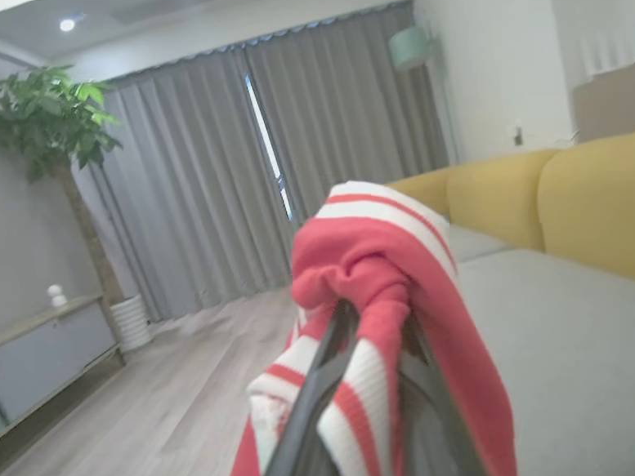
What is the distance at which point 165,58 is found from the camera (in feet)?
11.402

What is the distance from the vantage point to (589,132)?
149.8 centimetres

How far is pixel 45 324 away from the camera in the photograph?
214.7 cm

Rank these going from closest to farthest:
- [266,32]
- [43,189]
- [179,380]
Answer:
[179,380] < [43,189] < [266,32]

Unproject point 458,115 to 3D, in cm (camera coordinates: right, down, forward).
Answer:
(105.2, -91.9, 295.6)

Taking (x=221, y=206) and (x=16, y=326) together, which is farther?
(x=221, y=206)

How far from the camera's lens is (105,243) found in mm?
3470

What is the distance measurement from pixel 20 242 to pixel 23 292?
1.058 feet

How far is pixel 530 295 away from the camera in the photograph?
0.926 meters

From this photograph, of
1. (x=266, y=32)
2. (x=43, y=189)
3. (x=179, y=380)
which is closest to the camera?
(x=179, y=380)

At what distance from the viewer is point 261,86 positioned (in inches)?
138.30

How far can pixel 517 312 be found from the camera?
34.00 inches

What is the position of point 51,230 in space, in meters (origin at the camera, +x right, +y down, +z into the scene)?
(-1.801, -0.042, 2.951)

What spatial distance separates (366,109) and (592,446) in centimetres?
334.0

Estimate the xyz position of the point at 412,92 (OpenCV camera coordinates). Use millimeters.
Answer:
(821, -1251, 3468)

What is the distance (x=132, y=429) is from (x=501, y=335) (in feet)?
5.356

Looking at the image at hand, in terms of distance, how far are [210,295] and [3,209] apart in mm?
1592

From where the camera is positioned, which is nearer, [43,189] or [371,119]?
[43,189]

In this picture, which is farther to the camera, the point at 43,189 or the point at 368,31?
the point at 368,31

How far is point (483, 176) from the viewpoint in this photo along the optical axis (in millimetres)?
1934

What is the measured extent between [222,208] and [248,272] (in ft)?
1.954

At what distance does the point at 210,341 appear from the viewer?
8.685ft

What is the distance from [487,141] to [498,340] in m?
2.091
